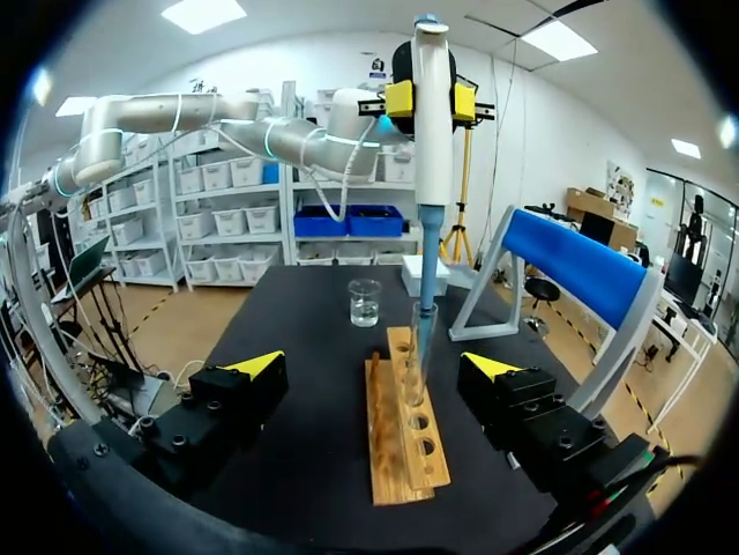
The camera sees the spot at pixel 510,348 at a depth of 16.6 inches.
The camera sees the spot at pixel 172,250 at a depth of 78.2 inches.
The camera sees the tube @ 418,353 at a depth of 8.0 inches.
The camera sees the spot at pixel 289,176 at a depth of 66.3 inches.
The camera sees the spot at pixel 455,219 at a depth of 95.5 inches.
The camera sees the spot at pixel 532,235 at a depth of 11.9 inches.
